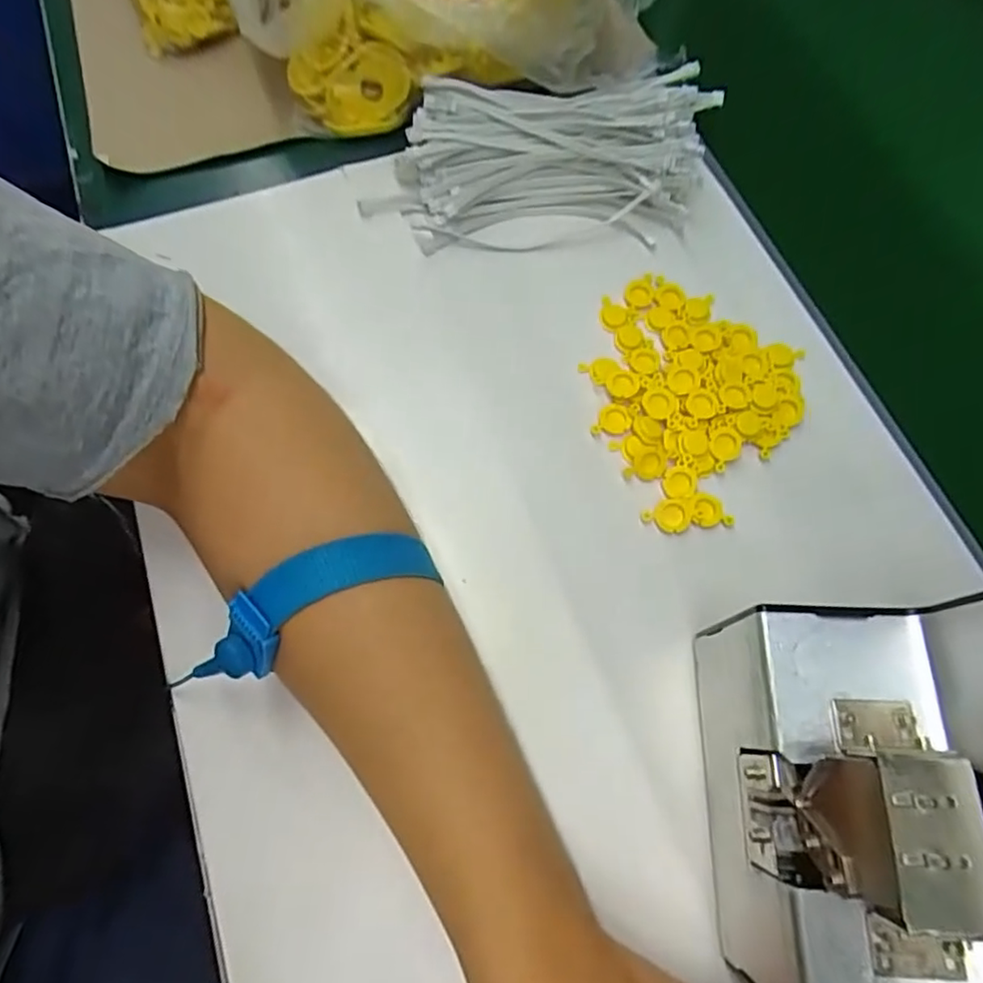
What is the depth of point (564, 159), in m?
0.349
